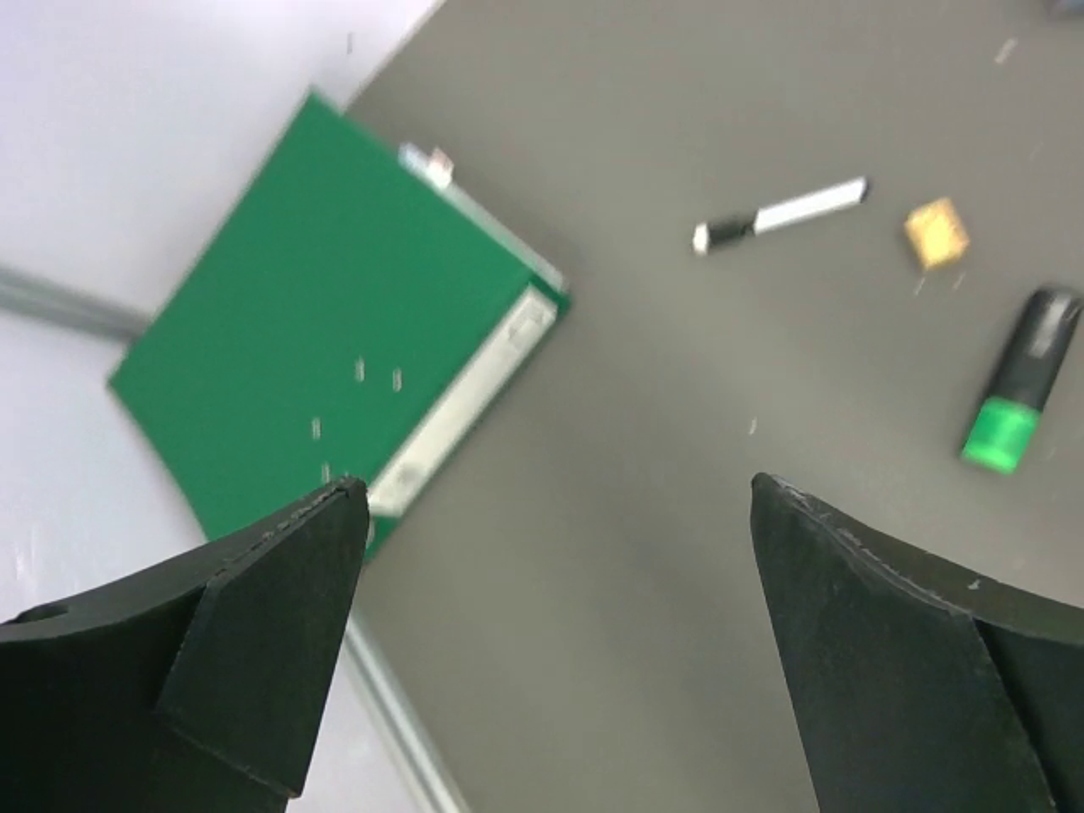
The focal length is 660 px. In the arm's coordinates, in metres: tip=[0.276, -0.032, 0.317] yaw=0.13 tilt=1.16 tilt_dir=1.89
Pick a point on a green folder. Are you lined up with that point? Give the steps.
Green folder: pixel (359, 309)
Going straight down, the gripper lands at: (749, 544)
Gap right in the picture: about -0.245 m
Gap up in the picture: about 0.165 m
Picture right, in the arm's axes = (cos(yaw), sin(yaw)) = (cos(0.13), sin(0.13)) = (0.992, 0.130)
Picture up, in the arm's axes = (-sin(yaw), cos(yaw)) = (-0.130, 0.992)
Move = gap right * picture right + gap up * picture up = -0.245 * (0.992, 0.130) + 0.165 * (-0.130, 0.992) = (-0.264, 0.132) m
New position = tip + move = (0.276, -0.032) + (-0.264, 0.132) = (0.012, 0.100) m
Distance to move = sqrt((-0.264)^2 + 0.132^2) = 0.295 m
Lined up (within 0.02 m)? 0.295 >= 0.02, so no
